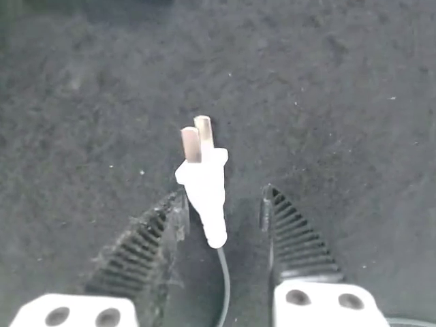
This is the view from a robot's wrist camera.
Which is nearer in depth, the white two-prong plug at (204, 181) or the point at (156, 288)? When the white two-prong plug at (204, 181) and the point at (156, 288) are compared by distance to the camera, the closer is the point at (156, 288).
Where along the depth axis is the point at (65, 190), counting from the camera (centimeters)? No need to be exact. The depth of the point at (65, 190) is 12 cm.
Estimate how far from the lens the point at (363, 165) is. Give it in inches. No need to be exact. The distance between the lens and the point at (363, 165) is 6 in.
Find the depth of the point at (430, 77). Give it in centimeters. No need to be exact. The camera is separated from the point at (430, 77) by 14 cm.
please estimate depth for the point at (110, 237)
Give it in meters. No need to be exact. The point at (110, 237) sits 0.13 m from the camera.
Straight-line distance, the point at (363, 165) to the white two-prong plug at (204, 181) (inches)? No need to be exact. Going straight from the point at (363, 165) to the white two-prong plug at (204, 181) covers 3 in.
